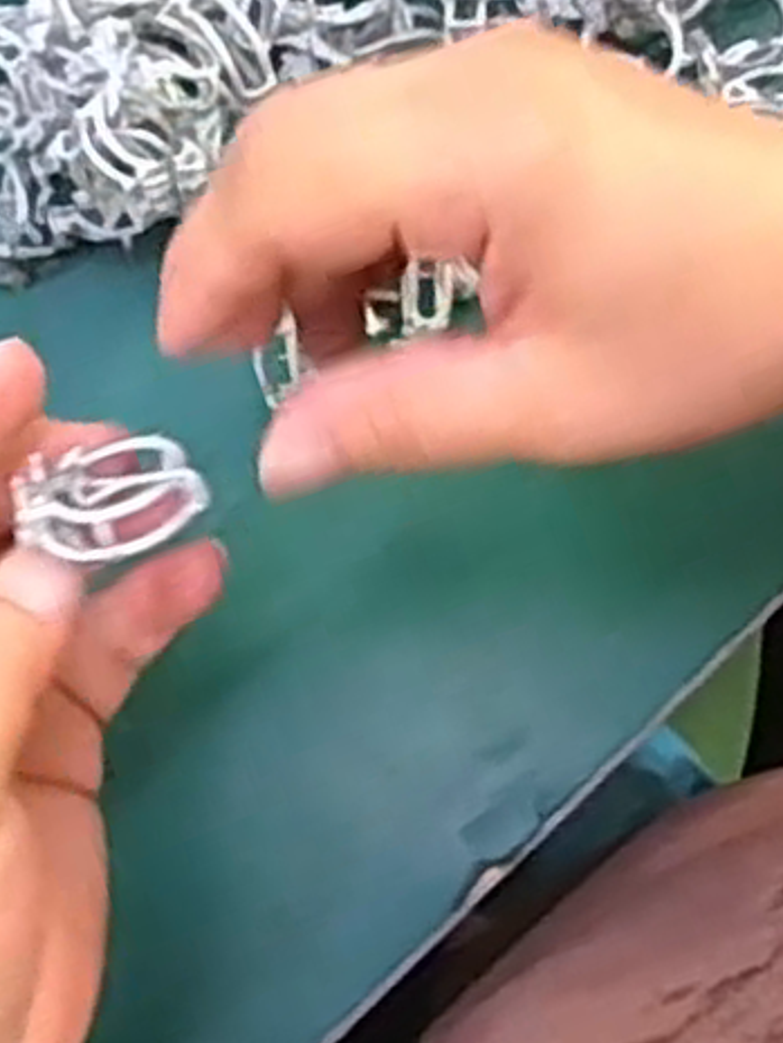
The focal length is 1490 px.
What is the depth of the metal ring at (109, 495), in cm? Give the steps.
Edge pixels: (13, 524), (208, 486)
True size ≈ 3.4 cm
Apparent size = √((208 − 13)² + (524 − 486)²) = 199 px
Distance from the camera = focal length × true size ÷ apparent size = 1490 × 3.4 ÷ 199 = 25.5 cm
